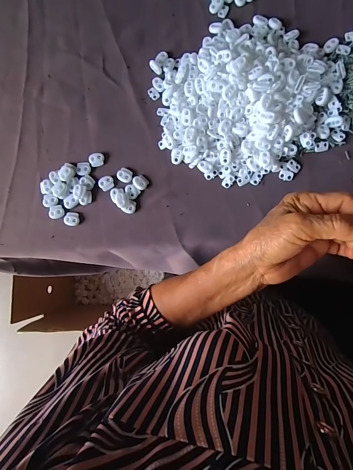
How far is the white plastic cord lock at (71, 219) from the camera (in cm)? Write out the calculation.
Endpoints: (63, 219), (79, 219)
True size ≈ 2.4 cm
Size in pixels = 79 − 63 = 16 px
Focal length ≈ 270 px
Depth = focal length × true size / size in pixels = 270 × 2.4 / 16 = 40.5 cm
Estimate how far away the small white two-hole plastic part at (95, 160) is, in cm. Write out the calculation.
Endpoints: (88, 159), (104, 159)
True size ≈ 2.4 cm
Size in pixels = 104 − 88 = 16 px
Depth = focal length × true size / size in pixels = 270 × 2.4 / 16 = 40.5 cm
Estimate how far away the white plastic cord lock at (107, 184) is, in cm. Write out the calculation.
Endpoints: (97, 183), (114, 183)
True size ≈ 2.4 cm
Size in pixels = 114 − 97 = 17 px
Depth = focal length × true size / size in pixels = 270 × 2.4 / 17 = 38.1 cm
